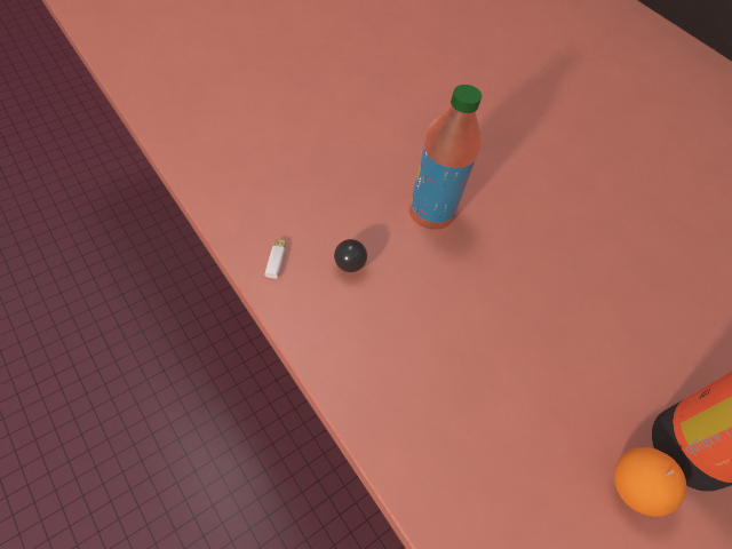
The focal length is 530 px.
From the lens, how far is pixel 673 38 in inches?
39.25

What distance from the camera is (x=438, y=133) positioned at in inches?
22.83

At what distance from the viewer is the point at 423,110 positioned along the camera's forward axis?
0.818m

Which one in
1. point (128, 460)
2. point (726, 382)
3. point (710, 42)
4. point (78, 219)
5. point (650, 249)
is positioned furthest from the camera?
point (78, 219)

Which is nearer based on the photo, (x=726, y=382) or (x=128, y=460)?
(x=726, y=382)

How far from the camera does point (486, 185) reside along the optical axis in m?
0.743

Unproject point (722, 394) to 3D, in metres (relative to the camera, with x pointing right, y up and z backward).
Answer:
(0.316, -0.106, -0.471)

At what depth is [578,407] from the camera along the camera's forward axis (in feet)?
1.888

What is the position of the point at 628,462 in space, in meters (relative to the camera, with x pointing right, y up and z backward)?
(0.250, -0.179, -0.505)

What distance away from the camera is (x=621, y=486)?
0.503 metres

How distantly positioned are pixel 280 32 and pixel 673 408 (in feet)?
2.601

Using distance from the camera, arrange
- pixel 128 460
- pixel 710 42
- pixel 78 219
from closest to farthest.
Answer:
pixel 710 42 → pixel 128 460 → pixel 78 219

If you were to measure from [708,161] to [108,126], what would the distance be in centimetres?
154.4

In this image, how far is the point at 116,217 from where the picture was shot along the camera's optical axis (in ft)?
4.651

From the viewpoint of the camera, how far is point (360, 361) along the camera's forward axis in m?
0.581

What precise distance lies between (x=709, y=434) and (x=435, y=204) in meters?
0.366

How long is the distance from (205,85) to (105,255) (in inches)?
28.75

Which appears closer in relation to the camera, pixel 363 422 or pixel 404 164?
pixel 363 422

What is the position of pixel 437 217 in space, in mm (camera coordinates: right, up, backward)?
(90, 72, -671)

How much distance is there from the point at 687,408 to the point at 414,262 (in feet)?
1.068

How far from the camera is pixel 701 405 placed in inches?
19.52

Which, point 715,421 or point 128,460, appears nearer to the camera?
point 715,421

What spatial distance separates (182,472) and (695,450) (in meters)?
0.935
